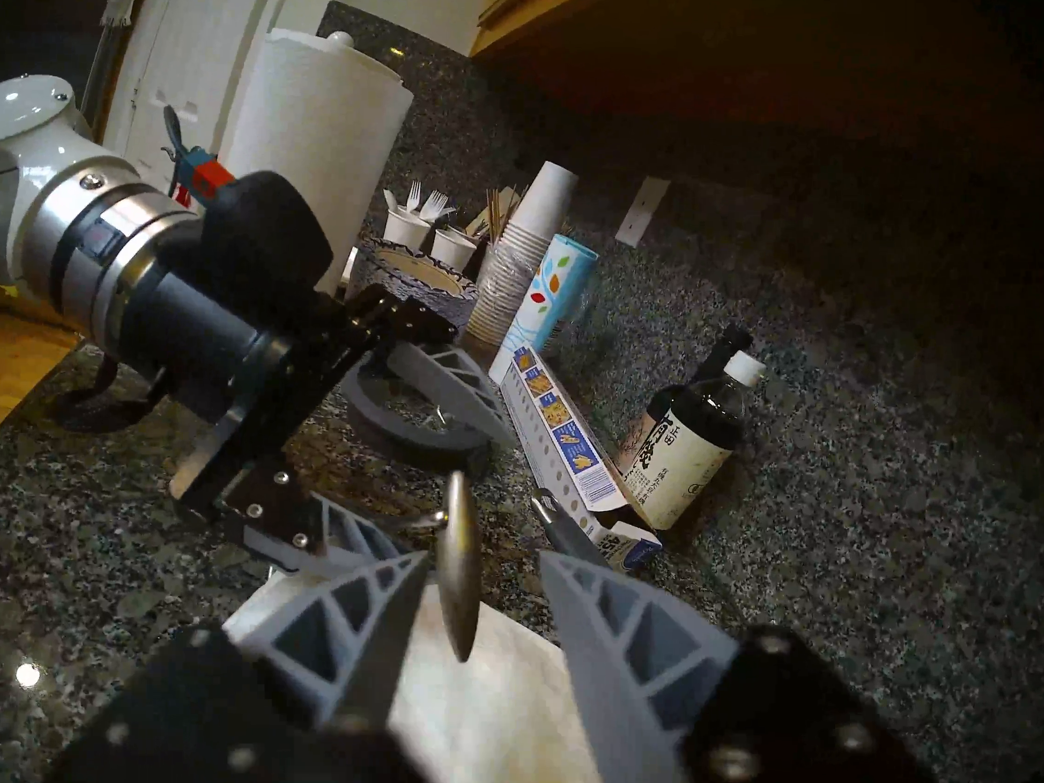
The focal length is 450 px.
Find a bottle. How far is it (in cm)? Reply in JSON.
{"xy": [681, 454], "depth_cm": 39.2}
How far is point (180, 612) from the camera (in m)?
0.209
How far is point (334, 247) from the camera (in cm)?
47.3
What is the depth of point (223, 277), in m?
0.148
